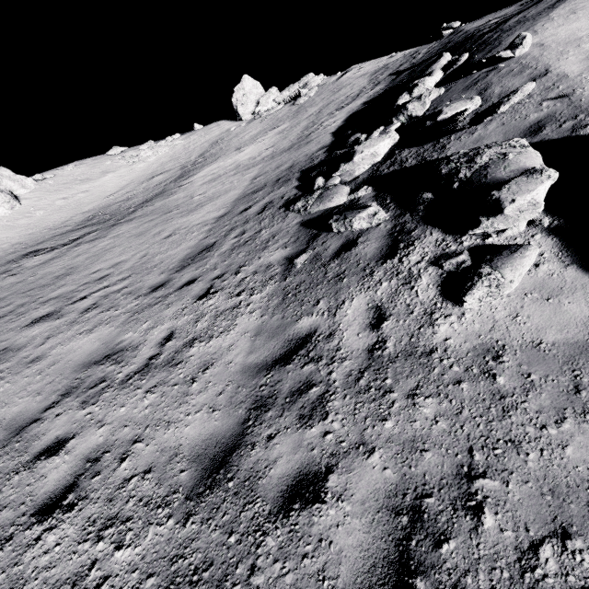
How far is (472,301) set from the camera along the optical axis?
3.71 m

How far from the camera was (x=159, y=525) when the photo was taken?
3.18 m

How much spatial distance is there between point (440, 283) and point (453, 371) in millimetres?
1333

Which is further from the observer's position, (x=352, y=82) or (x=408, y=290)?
(x=352, y=82)

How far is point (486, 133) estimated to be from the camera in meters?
6.16

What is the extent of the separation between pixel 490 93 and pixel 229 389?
916cm

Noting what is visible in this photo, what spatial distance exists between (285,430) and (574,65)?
30.5 feet

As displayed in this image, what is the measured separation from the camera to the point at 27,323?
873 centimetres

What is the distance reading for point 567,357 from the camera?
2984 mm

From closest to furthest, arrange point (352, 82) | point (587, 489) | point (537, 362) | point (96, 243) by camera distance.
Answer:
point (587, 489)
point (537, 362)
point (96, 243)
point (352, 82)

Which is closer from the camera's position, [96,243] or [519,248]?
[519,248]

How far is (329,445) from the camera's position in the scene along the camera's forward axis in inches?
126

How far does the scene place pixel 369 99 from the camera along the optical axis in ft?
48.5

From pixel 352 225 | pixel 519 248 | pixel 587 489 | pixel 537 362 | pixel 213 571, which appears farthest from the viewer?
pixel 352 225

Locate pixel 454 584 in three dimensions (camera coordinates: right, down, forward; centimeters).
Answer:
(112, 204, 207)

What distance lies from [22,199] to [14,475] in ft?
96.9

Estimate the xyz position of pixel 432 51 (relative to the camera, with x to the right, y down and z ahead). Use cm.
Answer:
(695, -1225, 1488)

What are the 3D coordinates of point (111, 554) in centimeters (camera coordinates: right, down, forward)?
(-192, 273, 309)

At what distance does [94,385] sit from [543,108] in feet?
33.1

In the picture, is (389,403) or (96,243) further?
(96,243)

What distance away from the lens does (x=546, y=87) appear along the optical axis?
6.19 meters

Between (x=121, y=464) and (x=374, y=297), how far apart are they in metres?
4.19

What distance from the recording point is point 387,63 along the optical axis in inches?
747
